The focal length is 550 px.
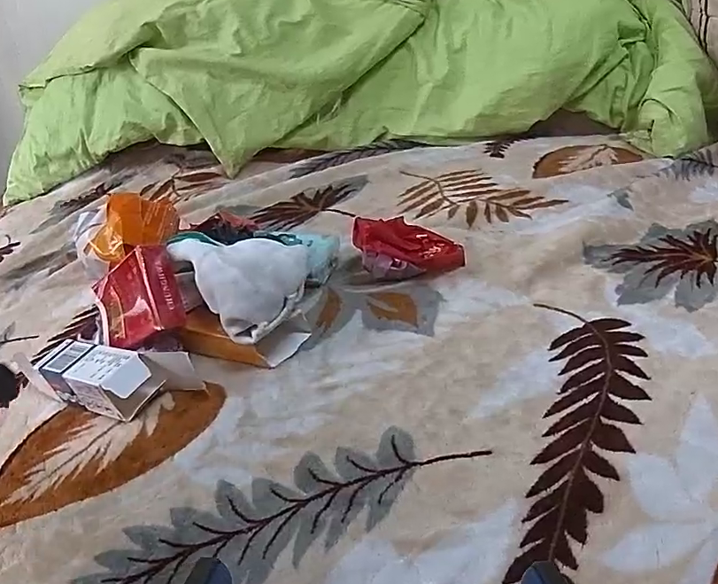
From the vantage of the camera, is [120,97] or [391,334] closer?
[391,334]

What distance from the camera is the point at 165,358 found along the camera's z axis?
30.7 centimetres

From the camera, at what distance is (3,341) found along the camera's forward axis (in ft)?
1.357

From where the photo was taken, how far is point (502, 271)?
386 millimetres

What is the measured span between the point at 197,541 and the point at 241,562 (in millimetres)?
25

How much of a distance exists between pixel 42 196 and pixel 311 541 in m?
0.793

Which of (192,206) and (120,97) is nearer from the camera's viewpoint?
(192,206)

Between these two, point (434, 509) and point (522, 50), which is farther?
point (522, 50)

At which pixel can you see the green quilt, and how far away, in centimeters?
(350, 51), 66.3 centimeters

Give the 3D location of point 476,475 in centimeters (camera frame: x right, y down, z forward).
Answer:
(5.3, 8.1, 23.1)

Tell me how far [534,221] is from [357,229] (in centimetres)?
16.4

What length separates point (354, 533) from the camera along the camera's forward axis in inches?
8.39

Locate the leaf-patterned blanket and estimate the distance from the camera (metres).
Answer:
(474, 379), 0.289 metres

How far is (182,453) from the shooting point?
268 mm

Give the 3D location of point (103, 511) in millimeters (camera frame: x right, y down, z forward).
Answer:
(-131, 104, 237)

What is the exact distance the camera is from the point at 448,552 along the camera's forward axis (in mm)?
199

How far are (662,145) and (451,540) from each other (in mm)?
577

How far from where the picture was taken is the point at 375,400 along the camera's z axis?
28.5 cm

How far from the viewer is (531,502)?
0.213 meters
